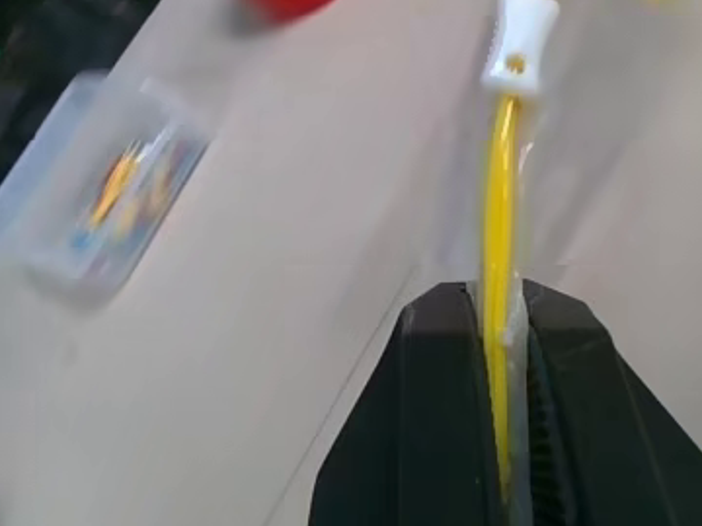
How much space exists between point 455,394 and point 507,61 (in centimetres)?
4.3

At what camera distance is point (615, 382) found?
0.070 metres

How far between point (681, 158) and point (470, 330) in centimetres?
13.4

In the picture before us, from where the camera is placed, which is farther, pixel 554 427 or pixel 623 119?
pixel 623 119

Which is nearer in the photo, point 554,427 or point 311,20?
point 554,427

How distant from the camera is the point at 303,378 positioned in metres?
0.246

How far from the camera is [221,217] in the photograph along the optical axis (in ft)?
1.114

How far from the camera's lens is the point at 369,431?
0.071 m

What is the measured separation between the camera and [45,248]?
41.8 centimetres

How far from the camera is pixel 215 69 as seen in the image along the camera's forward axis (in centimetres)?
42.7

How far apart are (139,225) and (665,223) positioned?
0.259m

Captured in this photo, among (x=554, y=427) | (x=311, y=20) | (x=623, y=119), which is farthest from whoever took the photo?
(x=311, y=20)

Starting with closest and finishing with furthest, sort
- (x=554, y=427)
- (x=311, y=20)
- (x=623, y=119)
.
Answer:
(x=554, y=427)
(x=623, y=119)
(x=311, y=20)

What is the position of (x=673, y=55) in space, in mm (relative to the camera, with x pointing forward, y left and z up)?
(204, -88, 57)

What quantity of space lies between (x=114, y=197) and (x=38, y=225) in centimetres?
7.4

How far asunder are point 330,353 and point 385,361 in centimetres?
16.7

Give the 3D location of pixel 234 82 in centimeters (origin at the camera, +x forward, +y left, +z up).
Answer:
(40.1, 5.9, 9.3)

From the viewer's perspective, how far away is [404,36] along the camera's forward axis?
31.5 centimetres

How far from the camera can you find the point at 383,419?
71 millimetres

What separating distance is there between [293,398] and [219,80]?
8.91 inches

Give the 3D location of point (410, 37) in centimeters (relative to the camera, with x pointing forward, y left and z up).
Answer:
(31.0, -2.4, 9.1)

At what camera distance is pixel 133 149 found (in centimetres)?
41.5

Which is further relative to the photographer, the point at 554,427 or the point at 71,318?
the point at 71,318
